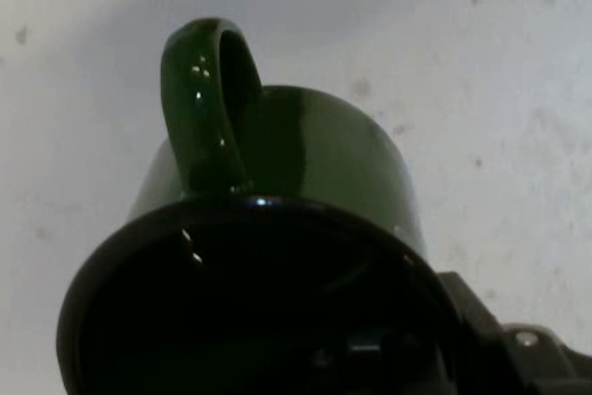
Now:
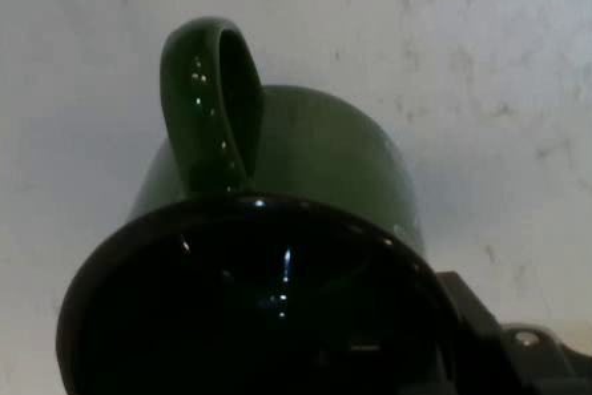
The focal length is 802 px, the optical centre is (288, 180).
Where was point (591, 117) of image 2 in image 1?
[560, 306]
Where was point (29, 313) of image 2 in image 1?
out of view
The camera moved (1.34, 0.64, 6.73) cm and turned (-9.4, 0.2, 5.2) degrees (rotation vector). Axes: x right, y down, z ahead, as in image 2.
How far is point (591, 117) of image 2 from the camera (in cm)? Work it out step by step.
Same point in image 1: (560, 306)
Lens distortion: small
Without the rotation = (560, 306) rotated by (9.4, -0.2, -5.2) degrees = (559, 149)
Shift in x = 559 - 591 = -32 px
Pixels from centre = 559 - 288 = 271 px
Depth = (focal length · move right - pixels from centre · move ahead) / shift = (802 · 1.34 - 271 · 6.73) / (-32) = (1074.68 - 1823.83) / (-32) = -749.15 / (-32) = 23.4 cm
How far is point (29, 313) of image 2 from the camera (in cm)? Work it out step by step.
Same point in image 1: out of view, so can't triangulate
Estimated depth ≈ 31.5 cm
